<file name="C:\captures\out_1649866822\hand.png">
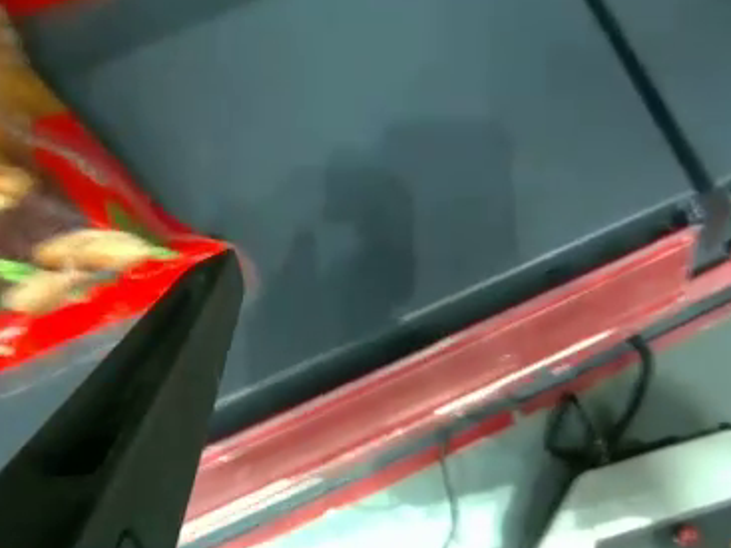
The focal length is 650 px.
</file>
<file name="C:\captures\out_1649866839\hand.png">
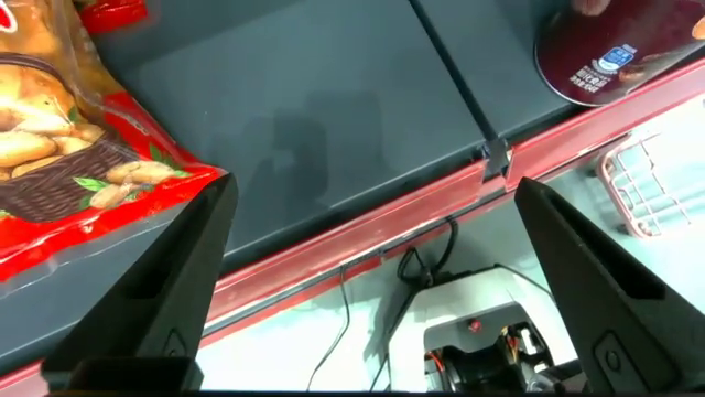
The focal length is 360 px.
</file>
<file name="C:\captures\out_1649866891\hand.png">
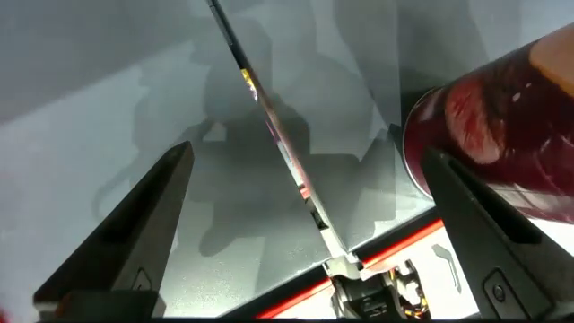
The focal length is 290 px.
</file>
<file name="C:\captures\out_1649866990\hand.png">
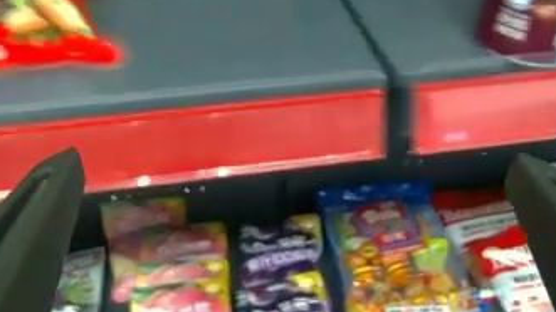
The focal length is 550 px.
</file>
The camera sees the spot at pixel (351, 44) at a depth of 34.9 centimeters.
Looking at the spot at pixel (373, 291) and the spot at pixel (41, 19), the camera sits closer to the spot at pixel (41, 19).
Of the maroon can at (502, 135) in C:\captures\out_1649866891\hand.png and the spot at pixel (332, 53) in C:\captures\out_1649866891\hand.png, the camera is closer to the maroon can at (502, 135) in C:\captures\out_1649866891\hand.png.
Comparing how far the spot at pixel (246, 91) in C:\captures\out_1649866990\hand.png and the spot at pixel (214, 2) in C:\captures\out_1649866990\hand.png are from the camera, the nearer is the spot at pixel (246, 91) in C:\captures\out_1649866990\hand.png.
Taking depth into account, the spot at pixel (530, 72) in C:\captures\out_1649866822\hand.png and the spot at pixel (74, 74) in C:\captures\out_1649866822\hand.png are 16.5 centimeters apart.
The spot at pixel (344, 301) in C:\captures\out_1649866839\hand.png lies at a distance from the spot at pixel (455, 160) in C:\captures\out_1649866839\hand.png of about 91.1 centimeters.
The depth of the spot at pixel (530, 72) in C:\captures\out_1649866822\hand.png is 23.4 centimeters.
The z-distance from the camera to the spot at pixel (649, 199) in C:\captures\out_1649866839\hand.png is 110.4 centimeters.
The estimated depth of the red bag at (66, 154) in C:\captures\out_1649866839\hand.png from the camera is 15.8 centimeters.
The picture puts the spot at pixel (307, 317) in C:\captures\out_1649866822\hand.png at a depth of 22.0 centimeters.
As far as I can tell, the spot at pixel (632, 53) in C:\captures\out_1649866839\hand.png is 17.6 centimeters from the camera.
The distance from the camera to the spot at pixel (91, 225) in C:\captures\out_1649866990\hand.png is 74.0 centimeters.
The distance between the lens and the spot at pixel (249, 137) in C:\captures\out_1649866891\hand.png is 15.7 centimeters.
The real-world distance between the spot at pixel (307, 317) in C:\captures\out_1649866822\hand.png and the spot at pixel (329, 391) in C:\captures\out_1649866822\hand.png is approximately 2.5 centimeters.
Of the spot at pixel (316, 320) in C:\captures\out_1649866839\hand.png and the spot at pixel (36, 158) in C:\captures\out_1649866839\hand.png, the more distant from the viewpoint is the spot at pixel (316, 320) in C:\captures\out_1649866839\hand.png.
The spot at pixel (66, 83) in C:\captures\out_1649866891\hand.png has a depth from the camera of 15.2 centimeters.
